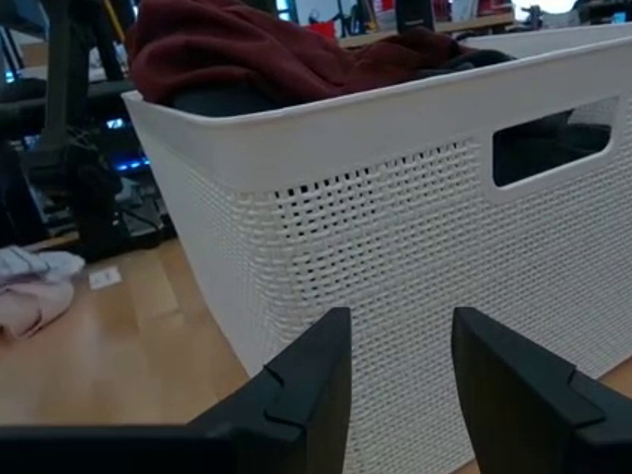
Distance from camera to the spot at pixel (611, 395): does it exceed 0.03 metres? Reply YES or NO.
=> YES
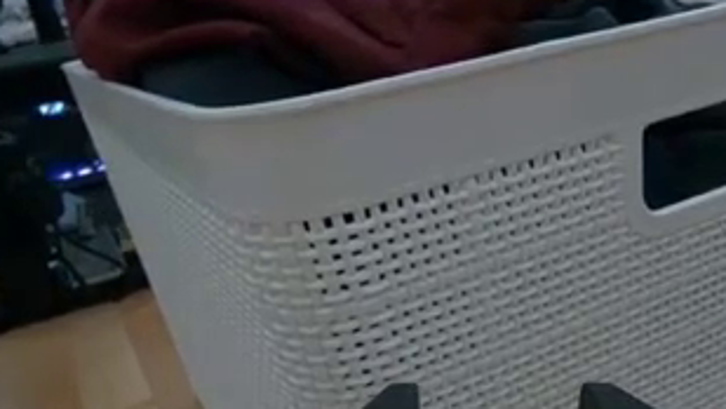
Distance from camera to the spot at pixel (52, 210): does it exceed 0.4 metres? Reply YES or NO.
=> YES
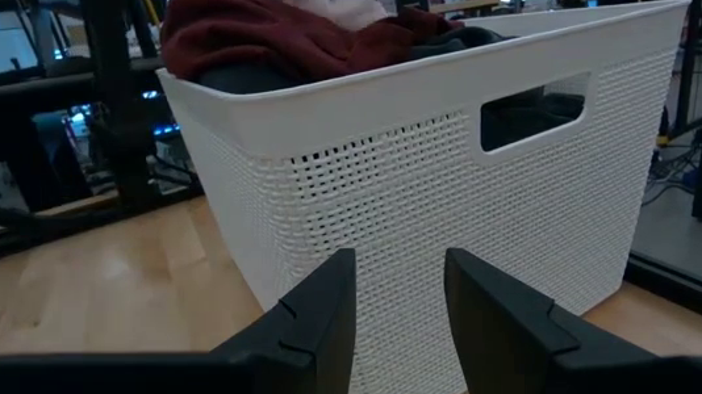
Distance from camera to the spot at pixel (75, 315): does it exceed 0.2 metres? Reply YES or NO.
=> YES
